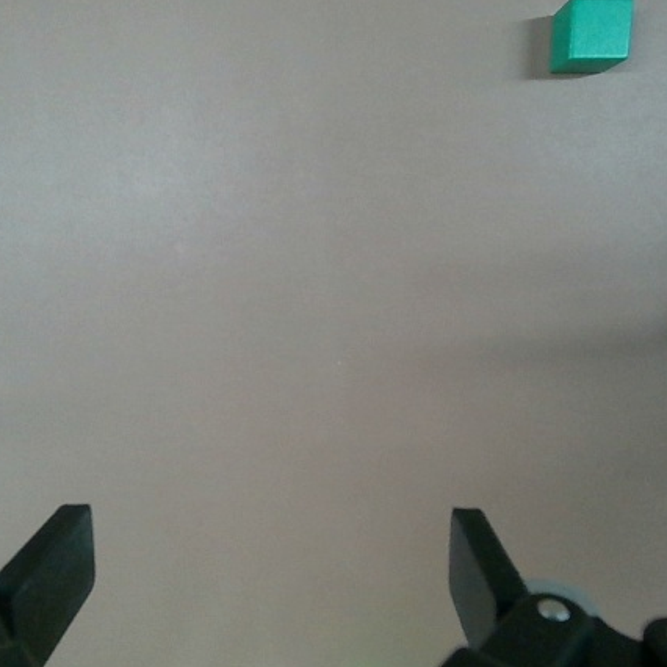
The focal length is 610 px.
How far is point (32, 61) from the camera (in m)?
0.57
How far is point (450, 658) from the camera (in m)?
0.09
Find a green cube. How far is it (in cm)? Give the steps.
Position in the image: (591, 32)
Edges: (551, 35), (631, 35)
Size in pixels = 631 − 551 = 80 px
Physical size ≈ 6.3 cm
Distance from the camera = focal length × physical size ÷ size in pixels = 610 × 6.3 ÷ 80 = 48.0 cm
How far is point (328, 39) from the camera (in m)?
0.55
